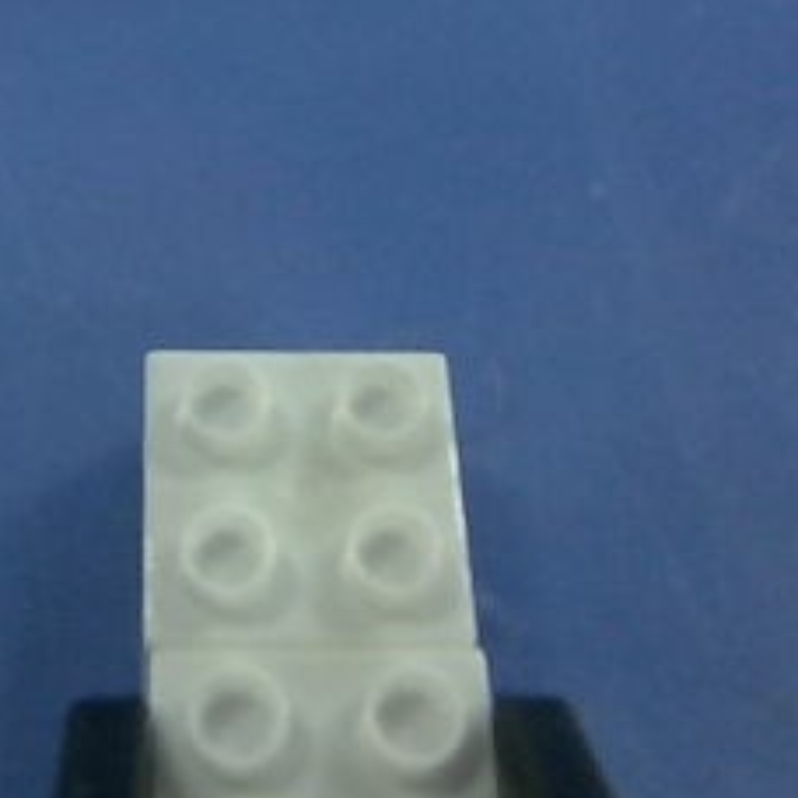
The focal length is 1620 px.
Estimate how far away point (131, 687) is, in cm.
17.1
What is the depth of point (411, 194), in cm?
20.9
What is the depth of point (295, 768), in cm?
14.4
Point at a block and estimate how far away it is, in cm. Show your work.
Location: (306, 512)
Edge pixels: (145, 500), (460, 500)
Size in pixels = 460 - 145 = 315 px
Actual size ~ 3.1 cm
Depth = focal length * actual size / size in pixels = 1620 * 3.1 / 315 = 15.9 cm
